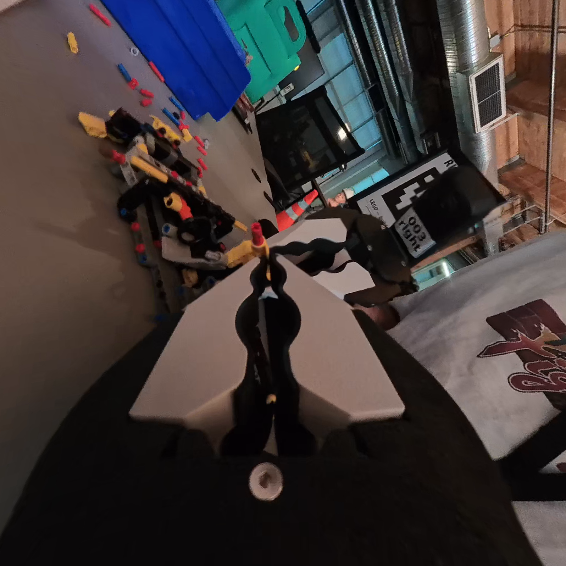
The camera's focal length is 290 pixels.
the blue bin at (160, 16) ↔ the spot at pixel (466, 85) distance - 4.128 meters
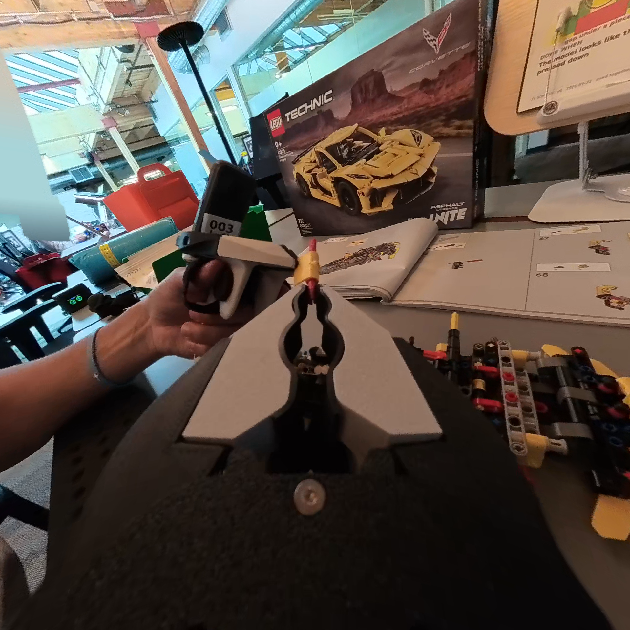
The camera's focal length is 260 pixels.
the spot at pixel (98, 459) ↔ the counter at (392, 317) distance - 0.314 meters
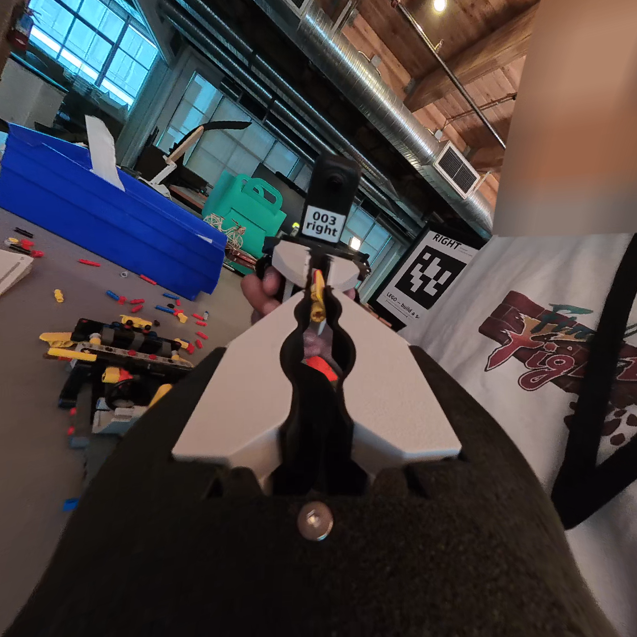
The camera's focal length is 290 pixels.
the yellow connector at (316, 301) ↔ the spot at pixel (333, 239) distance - 0.187 meters
